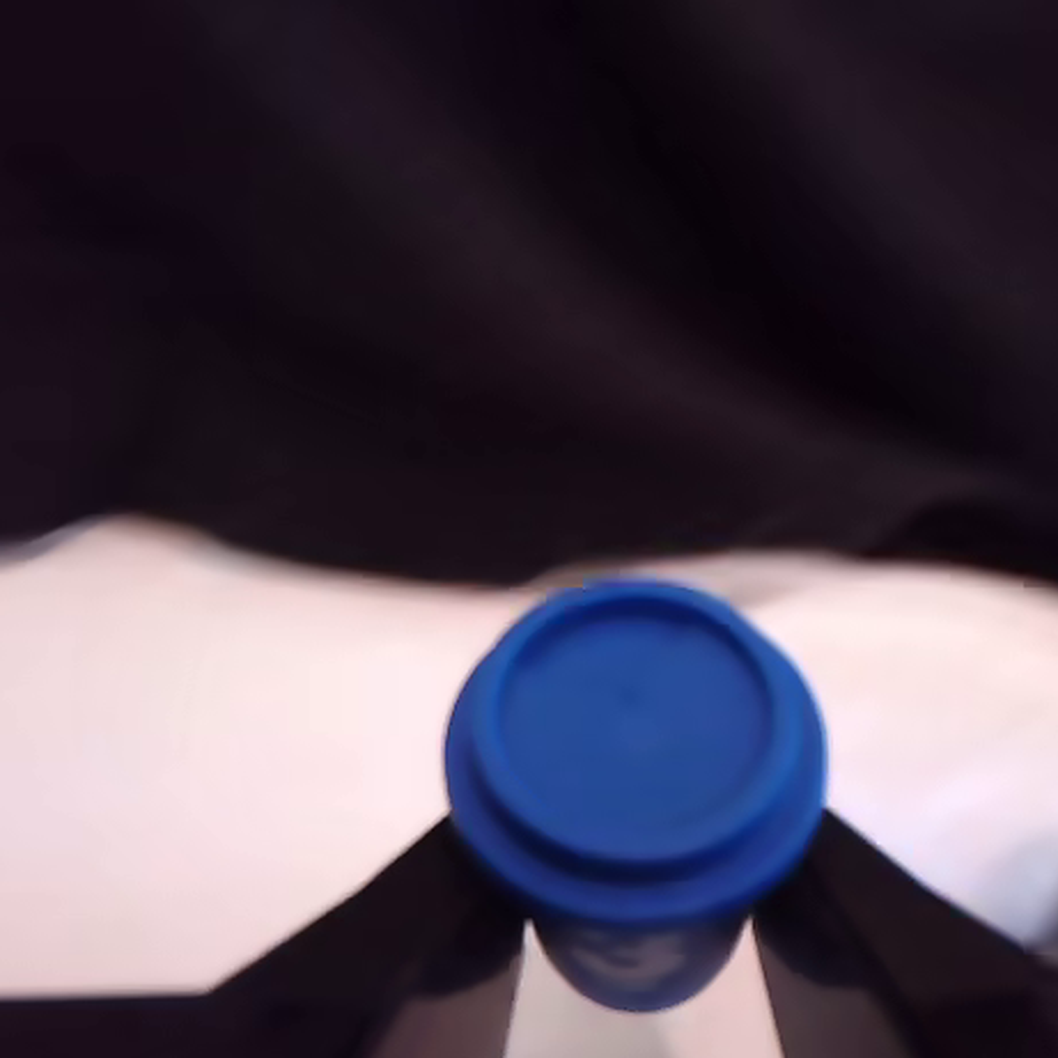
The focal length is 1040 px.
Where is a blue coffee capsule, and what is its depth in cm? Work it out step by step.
Pixel: (636, 756)
Edge pixels: (522, 903), (763, 632)
Apparent size = √((763 − 522)² + (903 − 632)²) = 363 px
Physical size ≈ 3.1 cm
Distance = focal length × physical size / apparent size = 1040 × 3.1 / 363 = 8.9 cm
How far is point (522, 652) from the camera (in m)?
0.091
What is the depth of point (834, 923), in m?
0.090
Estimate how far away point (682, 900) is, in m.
0.080
